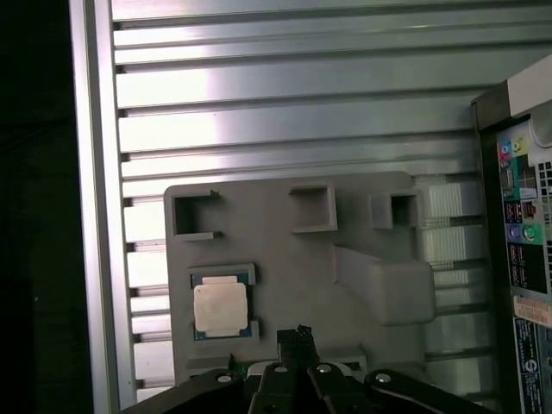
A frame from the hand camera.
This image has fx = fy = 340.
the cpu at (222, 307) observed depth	27.9 cm
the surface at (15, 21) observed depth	113.0 cm
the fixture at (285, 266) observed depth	29.6 cm
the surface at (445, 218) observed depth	30.9 cm
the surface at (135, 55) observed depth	30.6 cm
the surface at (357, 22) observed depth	31.2 cm
